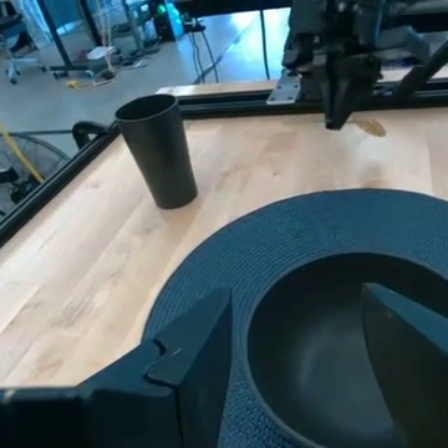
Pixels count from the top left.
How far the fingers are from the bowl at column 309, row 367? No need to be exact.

0.21 metres, roughly.

